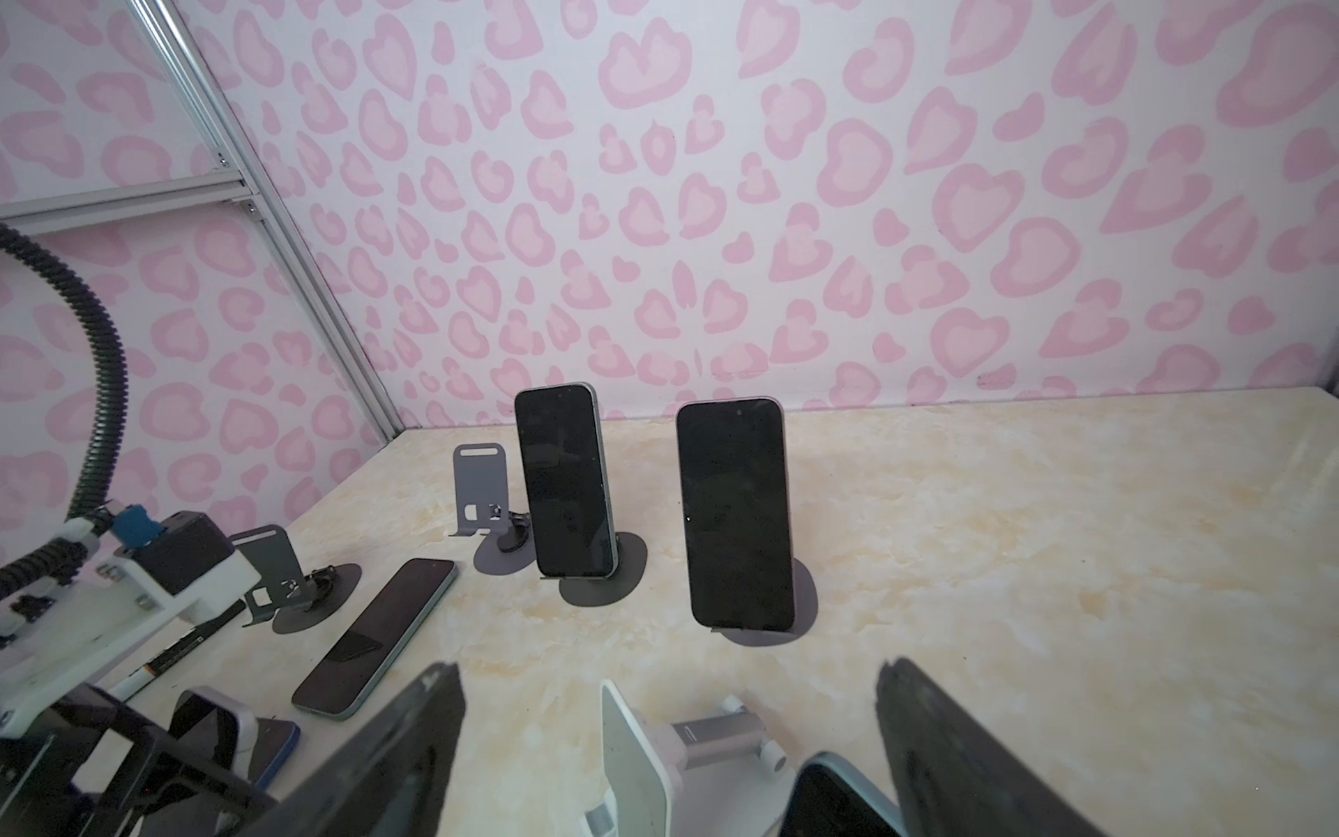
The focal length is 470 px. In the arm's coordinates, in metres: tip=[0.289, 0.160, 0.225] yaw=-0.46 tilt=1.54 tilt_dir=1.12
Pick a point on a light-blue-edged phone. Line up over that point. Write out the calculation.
Light-blue-edged phone: at (834, 804)
Spot straight below the gripper: below the picture
Gap right in the picture ≈ 0.033 m
Gap up in the picture ≈ 0.014 m
Picture right, in the arm's axes = (cos(yaw), sin(yaw)) = (cos(-0.46), sin(-0.46)) = (0.896, -0.444)
Picture up, in the arm's axes = (-sin(yaw), cos(yaw)) = (0.444, 0.896)
Move = gap right × picture right + gap up × picture up = 0.033 × (0.896, -0.444) + 0.014 × (0.444, 0.896) = (0.036, -0.002) m
Goal = tip + move = (0.289, 0.160) + (0.036, -0.002) = (0.325, 0.158) m
Distance to move = √(0.036² + (-0.002)²) = 0.036 m
Lined up to begin with (within 0.02 m)? 0.036 ≥ 0.02, so no
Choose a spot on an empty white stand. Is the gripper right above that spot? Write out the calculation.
Empty white stand: at (637, 761)
Spot straight below the gripper: below the picture
Gap right in the picture ≈ -0.045 m
Gap up in the picture ≈ 0.057 m
Picture right, in the arm's axes = (cos(yaw), sin(yaw)) = (cos(-0.46), sin(-0.46)) = (0.896, -0.444)
Picture up, in the arm's axes = (-sin(yaw), cos(yaw)) = (0.444, 0.896)
Move = gap right × picture right + gap up × picture up = -0.045 × (0.896, -0.444) + 0.057 × (0.444, 0.896) = (-0.015, 0.071) m
Goal = tip + move = (0.289, 0.160) + (-0.015, 0.071) = (0.274, 0.231) m
Distance to move = √((-0.015)² + 0.071²) = 0.073 m
Lined up (within 0.02 m)? 0.073 ≥ 0.02, so no
